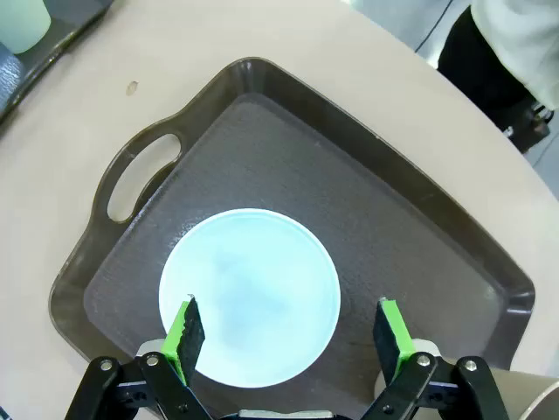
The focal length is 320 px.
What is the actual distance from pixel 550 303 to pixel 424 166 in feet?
0.83

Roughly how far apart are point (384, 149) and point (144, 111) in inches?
8.45

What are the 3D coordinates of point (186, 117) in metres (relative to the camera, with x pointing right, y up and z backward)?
(-0.078, 0.080, -0.240)

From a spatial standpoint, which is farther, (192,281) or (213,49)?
(213,49)

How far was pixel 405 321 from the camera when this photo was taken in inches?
9.96

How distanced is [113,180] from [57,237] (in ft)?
0.28

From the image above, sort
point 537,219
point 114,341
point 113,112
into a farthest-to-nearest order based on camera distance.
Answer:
point 537,219 → point 113,112 → point 114,341

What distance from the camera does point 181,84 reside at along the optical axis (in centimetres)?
26.4

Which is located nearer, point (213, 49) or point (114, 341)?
point (114, 341)

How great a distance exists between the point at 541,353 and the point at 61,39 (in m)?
0.67

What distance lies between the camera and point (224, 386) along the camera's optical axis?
22.6 centimetres

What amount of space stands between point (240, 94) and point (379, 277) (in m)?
0.20

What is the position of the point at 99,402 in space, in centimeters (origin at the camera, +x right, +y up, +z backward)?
(-5.2, -5.2, -6.8)

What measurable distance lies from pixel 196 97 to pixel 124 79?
0.09 metres

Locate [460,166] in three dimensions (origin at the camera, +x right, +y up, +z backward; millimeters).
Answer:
(183, 52, -290)

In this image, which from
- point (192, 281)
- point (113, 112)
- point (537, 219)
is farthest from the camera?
point (537, 219)

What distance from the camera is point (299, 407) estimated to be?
230mm

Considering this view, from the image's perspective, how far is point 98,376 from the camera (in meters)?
0.08

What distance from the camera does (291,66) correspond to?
281mm

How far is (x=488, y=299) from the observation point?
0.27 m

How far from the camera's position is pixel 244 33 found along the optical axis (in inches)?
11.09

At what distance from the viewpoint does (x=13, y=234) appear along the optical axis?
0.724 ft

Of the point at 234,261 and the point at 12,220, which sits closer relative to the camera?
the point at 234,261
